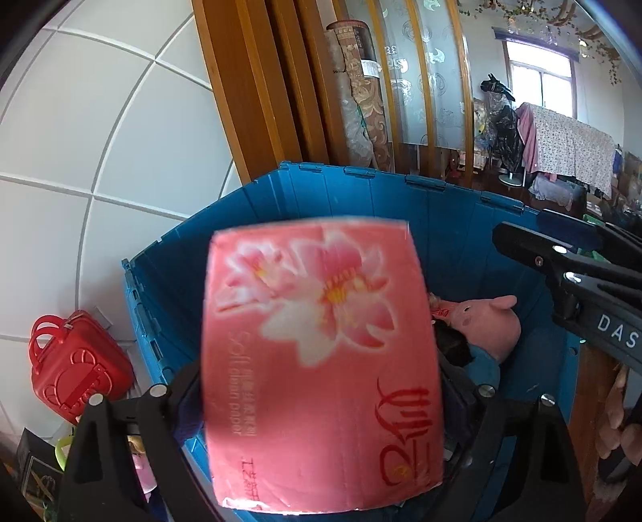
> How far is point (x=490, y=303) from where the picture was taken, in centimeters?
Maybe 26.4 cm.
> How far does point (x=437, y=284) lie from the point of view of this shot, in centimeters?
38.5 cm, roughly.
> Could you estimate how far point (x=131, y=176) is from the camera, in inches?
Its depth is about 19.3 in.
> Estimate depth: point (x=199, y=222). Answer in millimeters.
432 mm, roughly.
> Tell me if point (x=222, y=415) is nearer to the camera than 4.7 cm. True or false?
false
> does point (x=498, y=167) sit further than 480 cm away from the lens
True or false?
false
